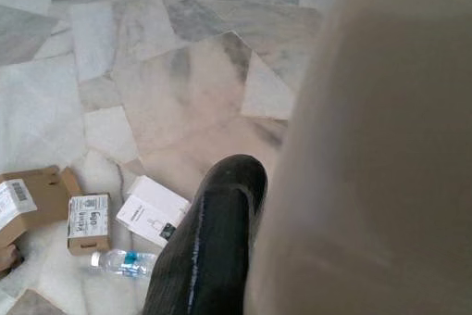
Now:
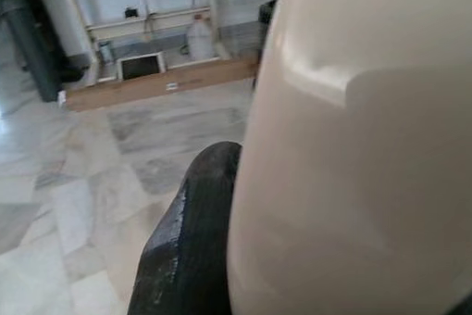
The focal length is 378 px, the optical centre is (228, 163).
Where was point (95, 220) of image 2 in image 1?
[116, 51]
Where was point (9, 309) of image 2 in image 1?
[21, 122]
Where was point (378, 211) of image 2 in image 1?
out of view
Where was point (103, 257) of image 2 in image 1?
[121, 92]
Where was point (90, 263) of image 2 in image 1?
[106, 96]
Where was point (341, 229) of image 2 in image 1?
out of view
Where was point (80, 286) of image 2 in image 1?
[95, 117]
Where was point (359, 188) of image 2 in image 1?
out of view
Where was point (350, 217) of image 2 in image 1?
out of view
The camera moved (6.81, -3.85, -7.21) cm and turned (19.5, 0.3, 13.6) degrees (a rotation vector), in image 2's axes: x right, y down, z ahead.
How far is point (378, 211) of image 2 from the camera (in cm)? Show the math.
In image 1: out of view, so can't triangulate
Depth ≈ 6.1 cm
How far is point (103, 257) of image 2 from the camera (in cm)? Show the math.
In image 1: (121, 92)
Lens distortion: small
Corrected for the turn = (121, 92) rotated by (-19.5, -0.3, -13.6) degrees = (120, 248)
Shift in x = 120 − 103 = 17 px
Pixels from centre = 120 − 228 = -108 px
Depth = (focal length × move right − pixels from centre × move ahead) / shift = (378 × 6.81 − (-108) × (-7.21)) / 17 = (2574.18 − 778.68) / 17 = 1795.5 / 17 = 105.6 cm
